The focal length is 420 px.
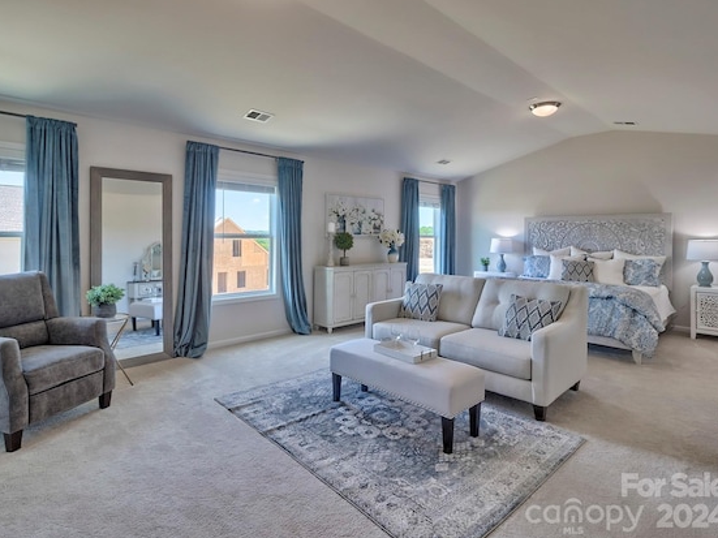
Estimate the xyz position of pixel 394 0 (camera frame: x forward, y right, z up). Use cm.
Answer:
(276, 23, 175)

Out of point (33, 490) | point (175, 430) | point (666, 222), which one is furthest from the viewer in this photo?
point (666, 222)

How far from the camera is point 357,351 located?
3151 millimetres

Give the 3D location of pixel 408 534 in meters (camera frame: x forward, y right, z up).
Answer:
(1.85, 0.21, -1.17)

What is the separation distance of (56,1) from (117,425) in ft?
8.92

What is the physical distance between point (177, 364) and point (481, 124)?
460cm

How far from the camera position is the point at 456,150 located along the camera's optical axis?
636cm

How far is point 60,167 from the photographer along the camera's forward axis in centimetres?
359

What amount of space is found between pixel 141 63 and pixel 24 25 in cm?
73

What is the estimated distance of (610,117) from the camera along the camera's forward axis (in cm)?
548

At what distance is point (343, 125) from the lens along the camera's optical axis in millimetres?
4820

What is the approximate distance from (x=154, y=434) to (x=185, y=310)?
1.94 m

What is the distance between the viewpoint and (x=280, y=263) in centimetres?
553

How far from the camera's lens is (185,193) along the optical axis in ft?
14.7

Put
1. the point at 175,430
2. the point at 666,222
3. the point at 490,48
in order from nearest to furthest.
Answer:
1. the point at 175,430
2. the point at 490,48
3. the point at 666,222

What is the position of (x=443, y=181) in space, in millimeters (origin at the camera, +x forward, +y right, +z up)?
(7978, 1578, 1636)

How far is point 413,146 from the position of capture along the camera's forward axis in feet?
19.3

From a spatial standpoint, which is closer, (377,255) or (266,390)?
(266,390)

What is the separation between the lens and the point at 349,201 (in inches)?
247

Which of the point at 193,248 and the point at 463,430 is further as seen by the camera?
the point at 193,248

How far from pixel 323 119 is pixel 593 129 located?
4246 millimetres

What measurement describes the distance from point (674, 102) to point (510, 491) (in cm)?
423

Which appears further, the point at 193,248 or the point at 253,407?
the point at 193,248
